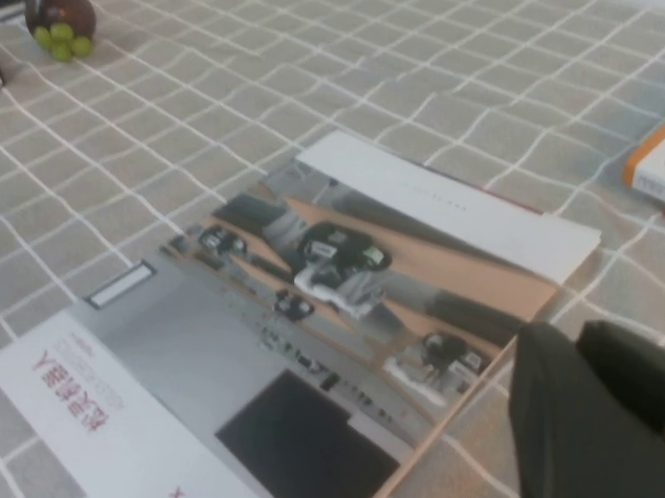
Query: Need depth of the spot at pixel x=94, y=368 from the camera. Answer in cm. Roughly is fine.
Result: About 34 cm
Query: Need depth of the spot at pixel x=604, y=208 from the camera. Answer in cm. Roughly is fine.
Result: About 40 cm
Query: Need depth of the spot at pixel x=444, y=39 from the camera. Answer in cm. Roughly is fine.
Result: About 60 cm
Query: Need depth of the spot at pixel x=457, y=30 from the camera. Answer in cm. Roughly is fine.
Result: About 61 cm
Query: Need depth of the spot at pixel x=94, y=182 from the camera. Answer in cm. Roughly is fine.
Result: About 48 cm
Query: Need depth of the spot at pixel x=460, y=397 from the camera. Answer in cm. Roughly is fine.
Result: About 31 cm
